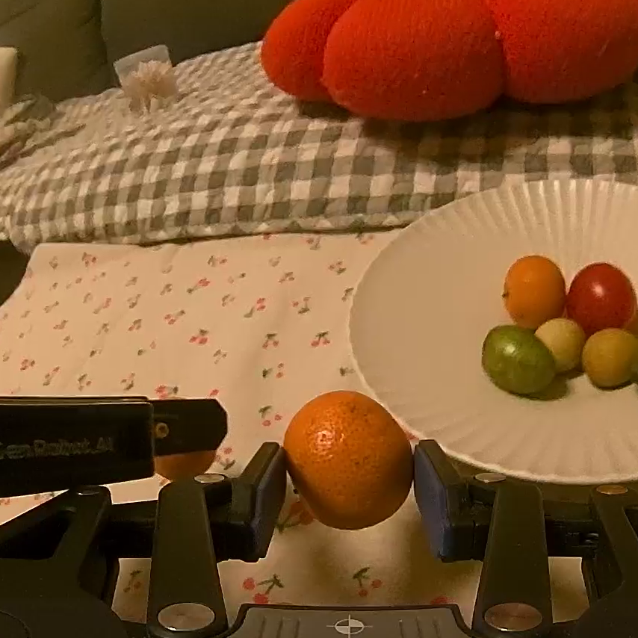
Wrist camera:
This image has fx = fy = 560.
Input: Which way, right or left, is the correct direction to pan the camera to centre the olive-green round fruit at column 518, row 361?
Options: left | right
Output: right
Input: If someone wrote a minus sign in front of their answer for the length of the olive-green round fruit at column 518, row 361 minus the length of the orange pumpkin cushion at column 556, row 24, did they err?
Options: no | yes
Output: no
Input: Would the claim that the orange pumpkin cushion at column 556, row 24 is smaller than the red fruit at column 601, row 300 be incorrect for the real objects?
Options: yes | no
Output: yes
Input: Panning which way, right or left, would carry the white ribbed plate at column 426, row 300 out of view before it ever reaches the centre?
Options: right | left
Output: left
